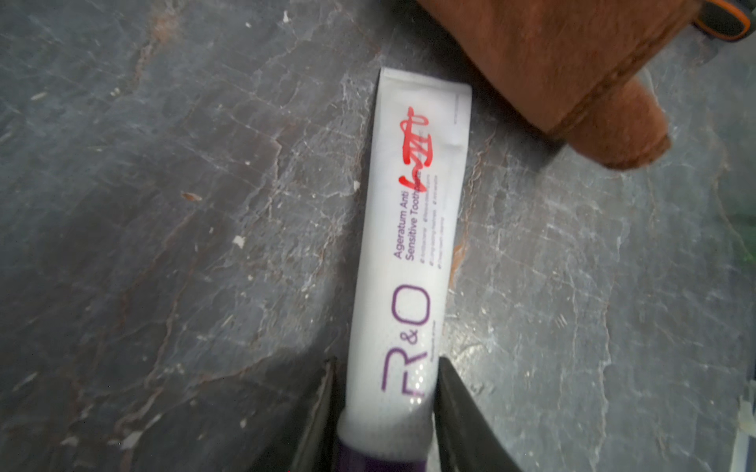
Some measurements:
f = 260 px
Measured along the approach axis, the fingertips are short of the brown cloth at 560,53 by 0.06 meters.
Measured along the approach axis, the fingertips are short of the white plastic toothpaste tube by 0.06 meters.
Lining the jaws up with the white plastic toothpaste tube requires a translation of 0.02 meters to the right and 0.07 meters up.
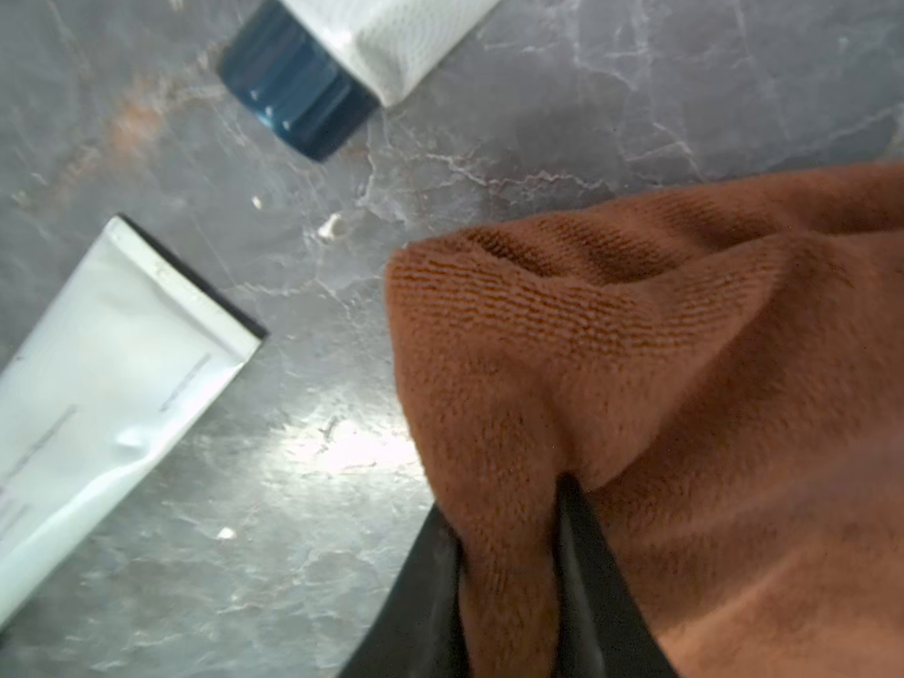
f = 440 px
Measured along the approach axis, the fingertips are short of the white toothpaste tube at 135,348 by 0.04 meters.
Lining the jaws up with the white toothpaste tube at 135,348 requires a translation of 0.11 meters to the left and 0.02 meters up.
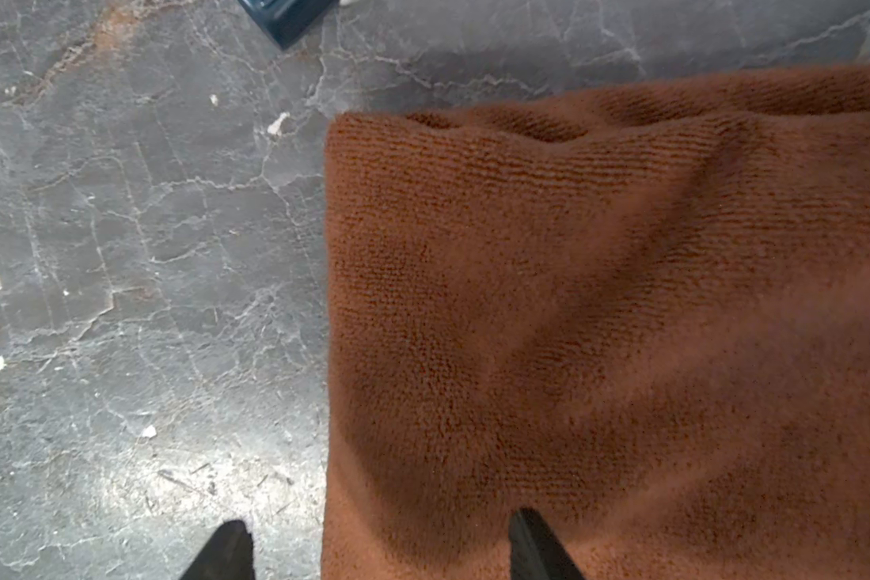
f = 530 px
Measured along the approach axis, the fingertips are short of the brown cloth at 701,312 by 0.04 meters.
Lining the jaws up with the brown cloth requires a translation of 0.07 meters to the right and 0.03 meters up.
